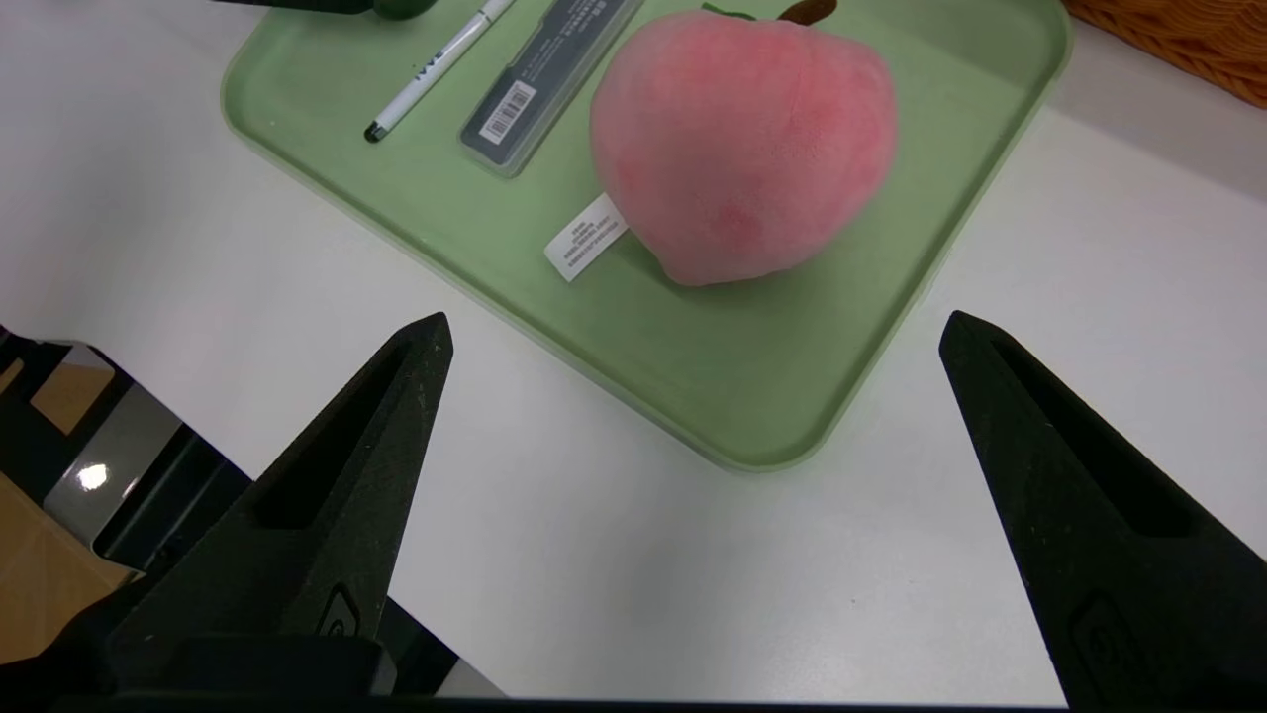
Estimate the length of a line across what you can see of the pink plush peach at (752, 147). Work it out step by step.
Physical size ≈ 12.0 cm
Endpoints: (592, 147), (894, 147)
Size in pixels = 894 - 592 = 302 px
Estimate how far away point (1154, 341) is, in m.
0.276
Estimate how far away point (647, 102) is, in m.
0.242
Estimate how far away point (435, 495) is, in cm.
31.2
